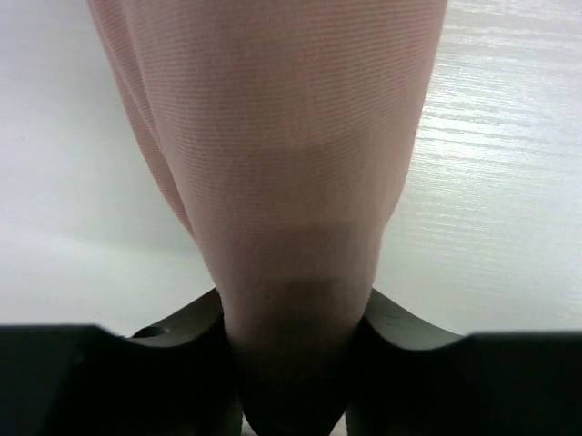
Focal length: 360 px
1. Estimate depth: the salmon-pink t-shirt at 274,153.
~68 millimetres
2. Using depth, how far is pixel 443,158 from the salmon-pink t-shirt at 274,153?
~88 millimetres
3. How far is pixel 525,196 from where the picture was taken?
~135 millimetres
